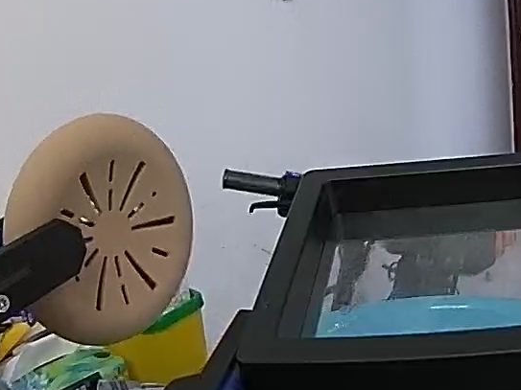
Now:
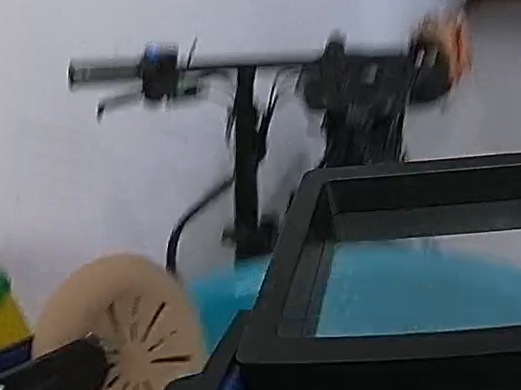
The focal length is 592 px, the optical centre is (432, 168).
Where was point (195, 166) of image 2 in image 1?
hidden
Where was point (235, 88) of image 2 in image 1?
hidden
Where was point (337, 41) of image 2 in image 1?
hidden
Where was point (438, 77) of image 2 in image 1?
[485, 248]
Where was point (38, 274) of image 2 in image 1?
hidden
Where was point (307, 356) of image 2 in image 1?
on the gripper
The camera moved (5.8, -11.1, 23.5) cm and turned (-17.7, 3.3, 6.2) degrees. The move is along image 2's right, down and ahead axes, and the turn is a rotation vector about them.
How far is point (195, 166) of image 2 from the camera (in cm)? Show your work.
Match in image 1: hidden, so can't triangulate
Estimated depth ≈ 123.5 cm
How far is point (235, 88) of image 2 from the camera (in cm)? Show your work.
Match in image 1: hidden, so can't triangulate
Estimated depth ≈ 78.6 cm
